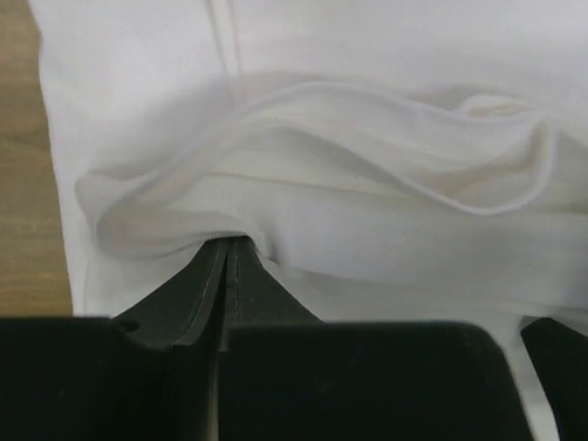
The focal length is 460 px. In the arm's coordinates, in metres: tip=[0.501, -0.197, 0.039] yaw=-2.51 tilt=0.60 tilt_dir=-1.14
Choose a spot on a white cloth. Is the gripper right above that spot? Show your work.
White cloth: at (361, 82)
Going straight down, the gripper lands at: (225, 223)
Gap right in the image ≈ 0.044 m
Gap up in the image ≈ 0.048 m
Image right, in the arm's axes = (cos(yaw), sin(yaw)) = (cos(-2.51), sin(-2.51)) = (-0.807, -0.590)
Image up, in the arm's axes = (-sin(yaw), cos(yaw)) = (0.590, -0.807)
Move = gap right × image right + gap up × image up = 0.044 × (-0.807, -0.590) + 0.048 × (0.590, -0.807) = (-0.007, -0.065) m
Goal = tip + move = (0.501, -0.197) + (-0.007, -0.065) = (0.494, -0.262) m
Distance to move = √((-0.007)² + (-0.065)²) = 0.065 m
Lined up (within 0.02 m)? 0.065 ≥ 0.02, so no
